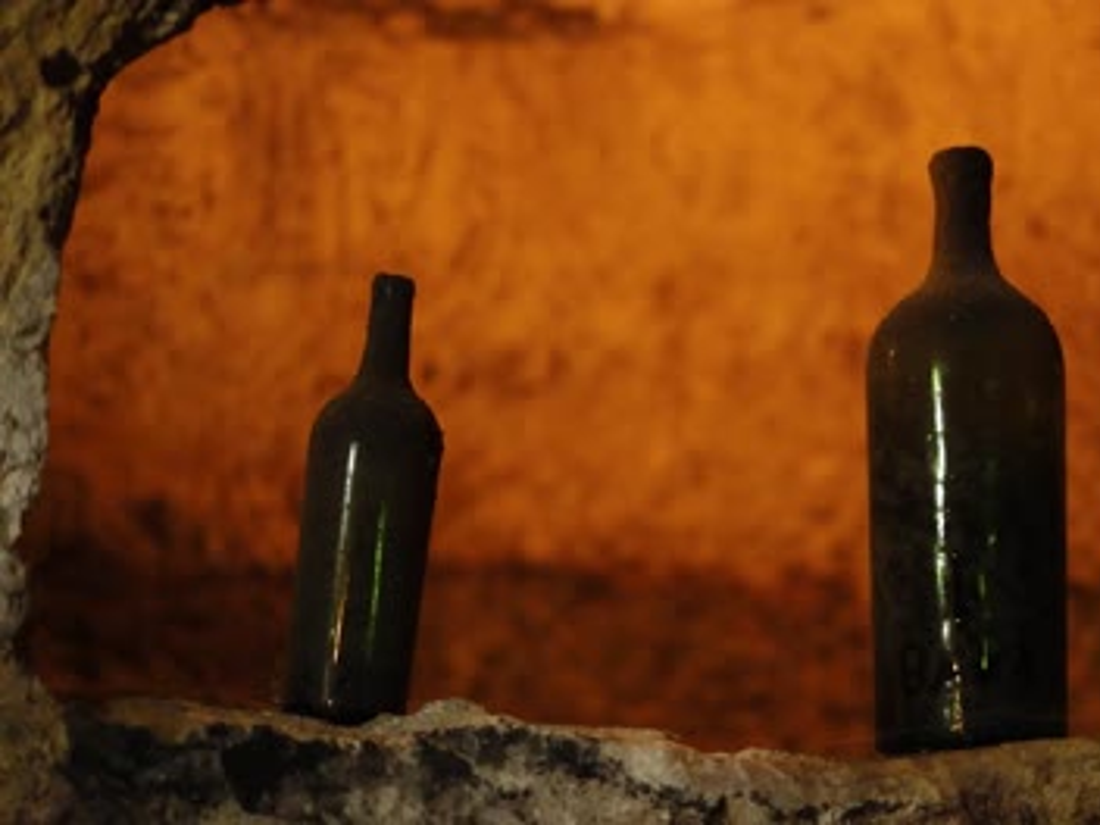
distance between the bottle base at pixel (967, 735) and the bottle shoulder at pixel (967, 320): 26cm.
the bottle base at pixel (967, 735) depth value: 174cm.
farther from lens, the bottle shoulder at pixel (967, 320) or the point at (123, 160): The point at (123, 160).
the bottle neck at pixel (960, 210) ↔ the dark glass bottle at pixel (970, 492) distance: 19cm.
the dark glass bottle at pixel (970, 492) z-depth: 178cm.
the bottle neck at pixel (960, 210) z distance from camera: 185cm.
